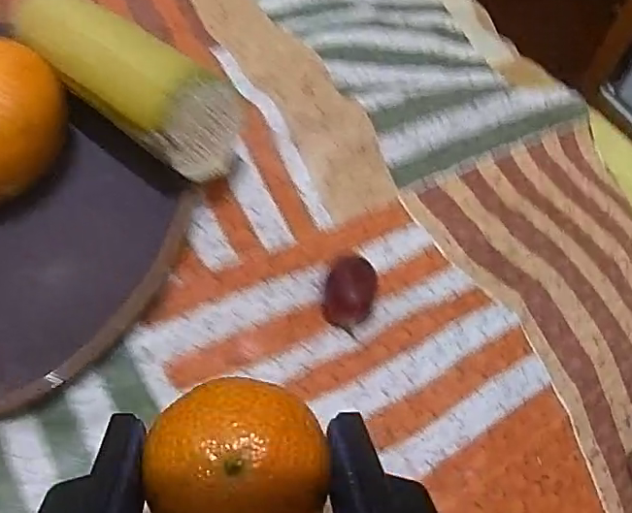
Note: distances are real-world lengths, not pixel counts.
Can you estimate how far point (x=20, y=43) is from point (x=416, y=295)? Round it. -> 17 cm
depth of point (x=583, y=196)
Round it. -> 27 cm
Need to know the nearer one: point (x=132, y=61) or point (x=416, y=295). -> Point (x=132, y=61)
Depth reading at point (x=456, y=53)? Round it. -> 32 cm
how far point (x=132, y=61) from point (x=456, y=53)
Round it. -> 20 cm
